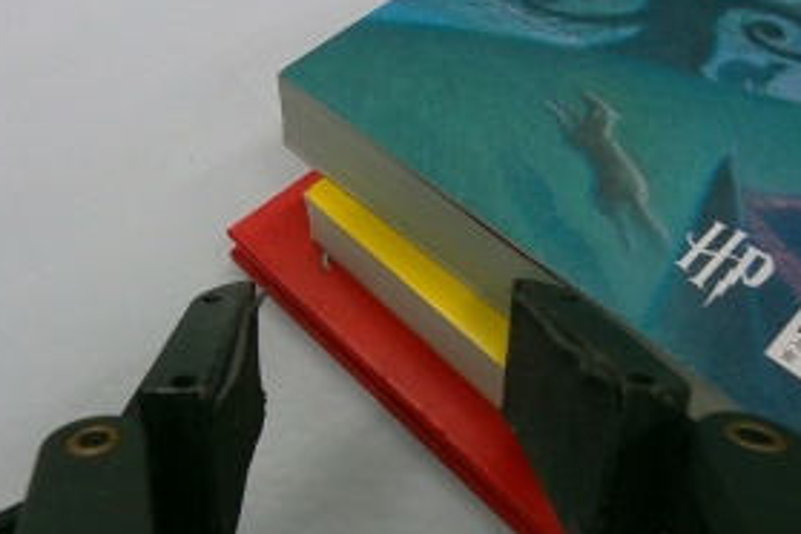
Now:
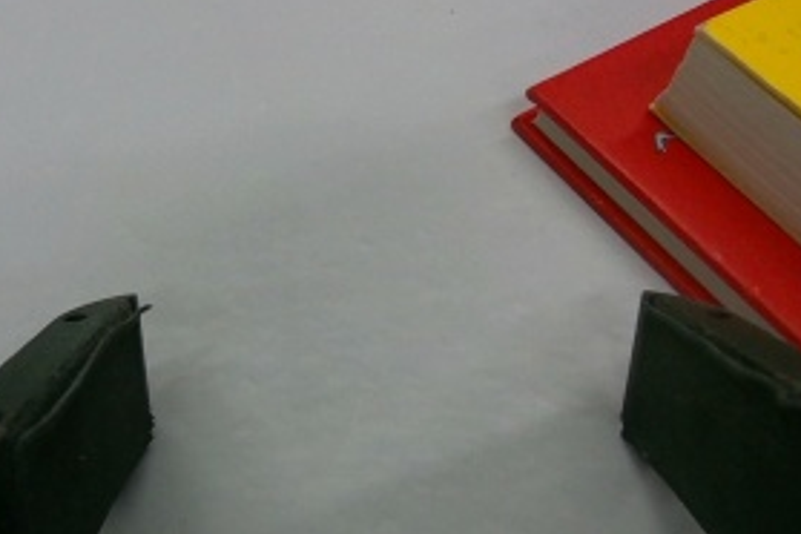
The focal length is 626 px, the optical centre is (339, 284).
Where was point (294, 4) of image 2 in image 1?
[62, 177]
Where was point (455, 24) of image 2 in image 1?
[194, 172]
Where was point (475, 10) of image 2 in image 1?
[211, 155]
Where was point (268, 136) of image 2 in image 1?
[36, 302]
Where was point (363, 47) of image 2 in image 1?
[117, 207]
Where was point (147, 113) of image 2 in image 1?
out of view
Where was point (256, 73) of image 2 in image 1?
[29, 246]
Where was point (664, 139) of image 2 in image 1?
[331, 257]
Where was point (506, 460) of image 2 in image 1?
out of view
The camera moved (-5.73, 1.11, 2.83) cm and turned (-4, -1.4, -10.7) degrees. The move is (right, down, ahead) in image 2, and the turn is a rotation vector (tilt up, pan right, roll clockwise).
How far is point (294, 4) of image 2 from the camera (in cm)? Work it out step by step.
Match in image 1: (62, 177)
Lens distortion: small
Corrected for the turn = (62, 177) rotated by (4, 1.4, 10.7) degrees = (104, 84)
Parallax in x = 104 − 294 = -190 px
Pixels from centre = 104 − 339 = -235 px
Depth = (focal length × move right − pixels from centre × move ahead) / parallax = (626 × (-5.73) − (-235) × 2.83) / (-190) = (-3586.98 − (-665.05)) / (-190) = -2921.93 / (-190) = 15.4 cm
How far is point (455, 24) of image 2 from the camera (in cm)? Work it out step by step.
Match in image 1: (194, 172)
Lens distortion: small
Corrected for the turn = (194, 172) rotated by (4, 1.4, 10.7) degrees = (235, 103)
Parallax in x = 235 − 455 = -220 px
Pixels from centre = 235 − 339 = -104 px
Depth = (focal length × move right − pixels from centre × move ahead) / parallax = (626 × (-5.73) − (-104) × 2.83) / (-220) = (-3586.98 − (-294.32)) / (-220) = -3292.66 / (-220) = 15.0 cm
